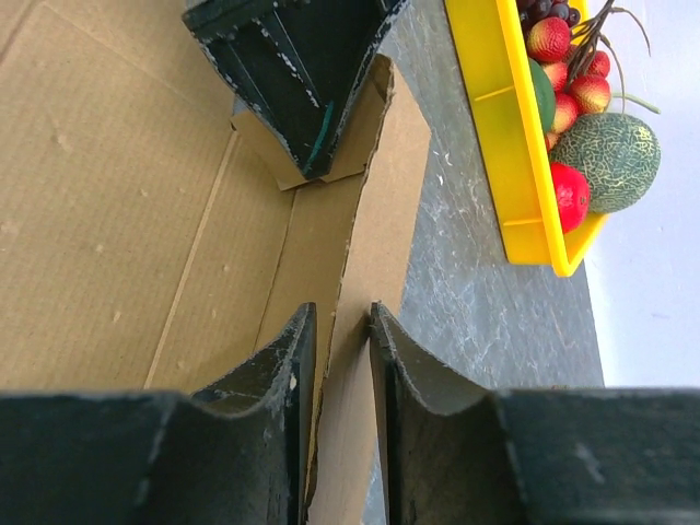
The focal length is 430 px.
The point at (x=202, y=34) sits 15 centimeters from the camera.
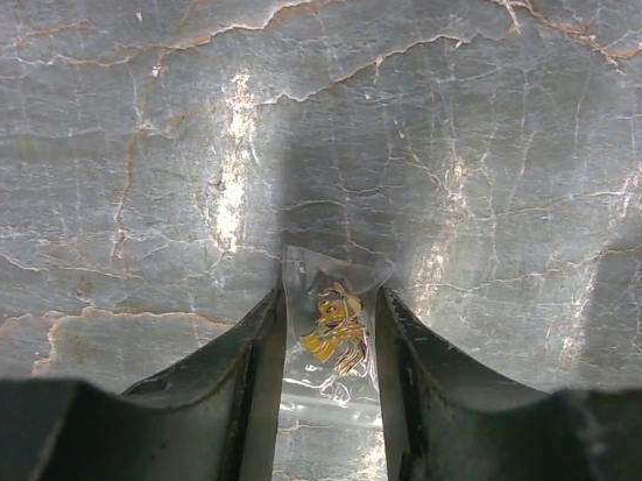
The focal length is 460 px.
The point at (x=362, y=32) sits 13 centimeters from the camera.
